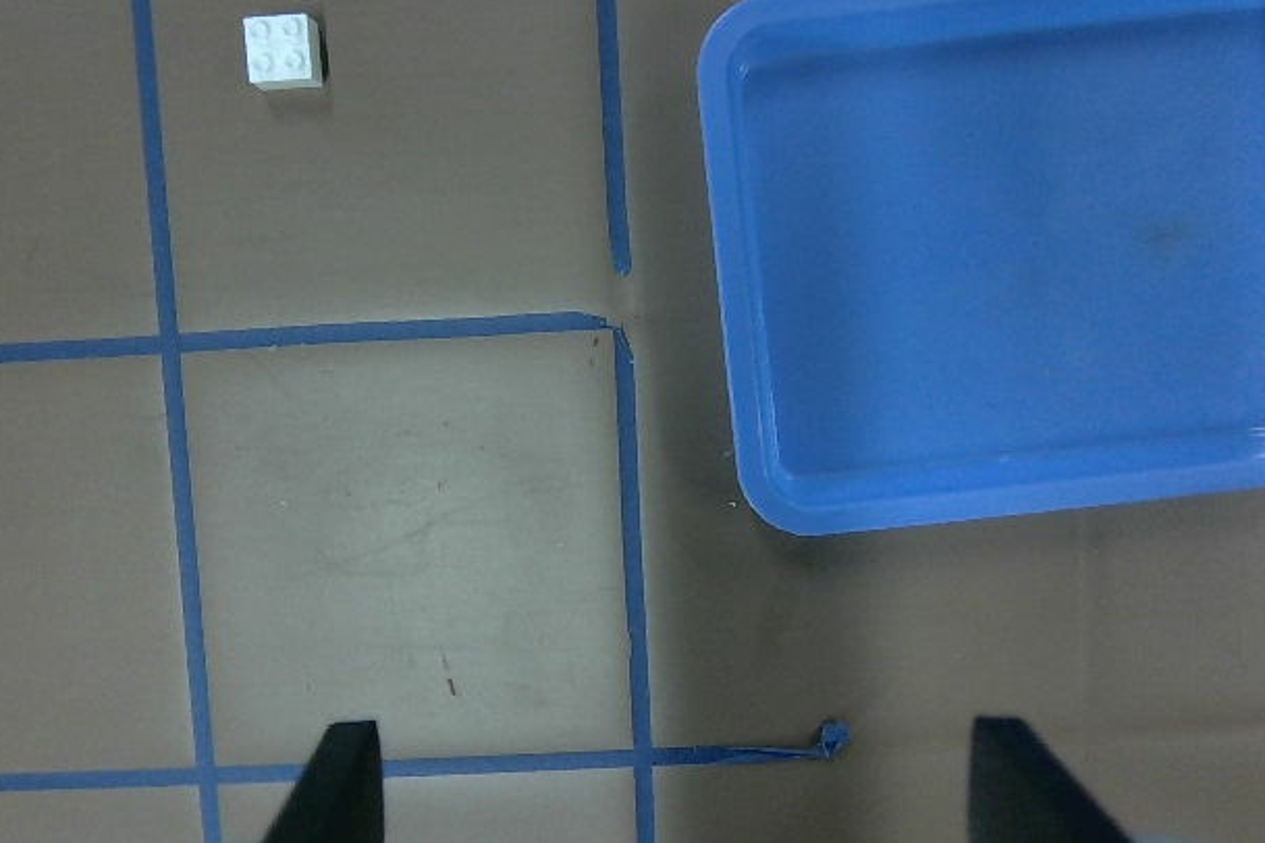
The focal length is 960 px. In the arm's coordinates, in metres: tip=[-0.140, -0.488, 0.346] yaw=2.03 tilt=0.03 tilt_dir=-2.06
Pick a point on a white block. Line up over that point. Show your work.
White block: at (283, 59)
Going straight down, the gripper lands at: (642, 440)
Error right in the image ≈ -0.179 m
Error up in the image ≈ 0.196 m
Image right, in the arm's axes = (cos(yaw), sin(yaw)) = (cos(2.03), sin(2.03)) = (-0.443, 0.896)
Image up, in the arm's axes = (-sin(yaw), cos(yaw)) = (-0.896, -0.443)
Move = error right × image right + error up × image up = -0.179 × (-0.443, 0.896) + 0.196 × (-0.896, -0.443) = (-0.096, -0.247) m
Target = tip + move = (-0.140, -0.488) + (-0.096, -0.247) = (-0.236, -0.735) m
Distance to move = √((-0.096)² + (-0.247)²) = 0.265 m
Already lined up (within 0.02 m)? 0.265 ≥ 0.02, so no
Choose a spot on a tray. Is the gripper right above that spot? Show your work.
Tray: at (985, 181)
Going straight down, the gripper lands at: (642, 440)
Error right in the image ≈ 0.177 m
Error up in the image ≈ 0.133 m
Image right, in the arm's axes = (cos(yaw), sin(yaw)) = (cos(2.03), sin(2.03)) = (-0.443, 0.896)
Image up, in the arm's axes = (-sin(yaw), cos(yaw)) = (-0.896, -0.443)
Move = error right × image right + error up × image up = 0.177 × (-0.443, 0.896) + 0.133 × (-0.896, -0.443) = (-0.198, 0.100) m
Target = tip + move = (-0.140, -0.488) + (-0.198, 0.100) = (-0.338, -0.388) m
Distance to move = √((-0.198)² + 0.100²) = 0.222 m
Lined up (within 0.02 m)? 0.222 ≥ 0.02, so no
